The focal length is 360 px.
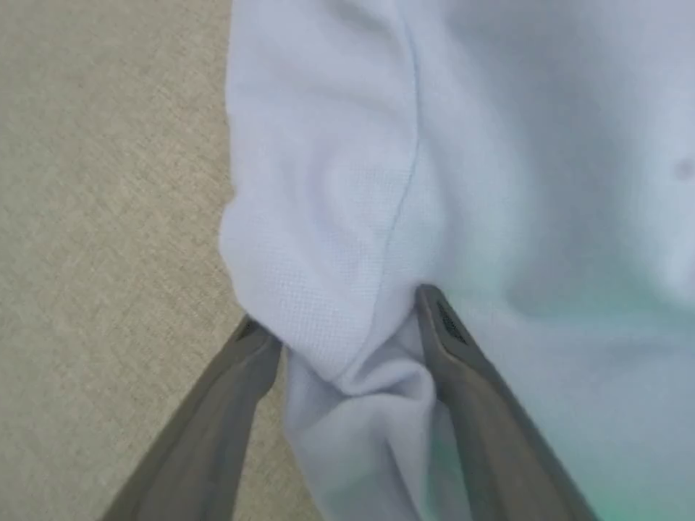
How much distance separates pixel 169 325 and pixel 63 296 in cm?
5.0

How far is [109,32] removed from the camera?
0.426 feet

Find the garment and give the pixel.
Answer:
(526,181)

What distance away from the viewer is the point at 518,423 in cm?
6.5

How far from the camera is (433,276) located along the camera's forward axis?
0.10 m

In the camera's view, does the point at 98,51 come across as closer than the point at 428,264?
No

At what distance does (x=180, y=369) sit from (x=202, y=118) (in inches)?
3.33

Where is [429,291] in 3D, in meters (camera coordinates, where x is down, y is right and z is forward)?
(0.009, 0.022, 0.096)

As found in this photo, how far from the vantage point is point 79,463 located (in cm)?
12.5

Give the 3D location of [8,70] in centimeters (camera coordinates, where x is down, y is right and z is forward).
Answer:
(-8.0, -14.2, 13.8)

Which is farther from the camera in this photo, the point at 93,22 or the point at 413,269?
the point at 93,22

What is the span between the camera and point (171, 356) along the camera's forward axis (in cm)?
11.9

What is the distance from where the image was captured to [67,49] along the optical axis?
0.13 meters

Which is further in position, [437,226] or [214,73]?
[214,73]

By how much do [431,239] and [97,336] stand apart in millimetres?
123

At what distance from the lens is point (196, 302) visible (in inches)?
4.61

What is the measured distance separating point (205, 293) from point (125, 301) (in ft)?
0.11

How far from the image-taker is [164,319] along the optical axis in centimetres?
12.0
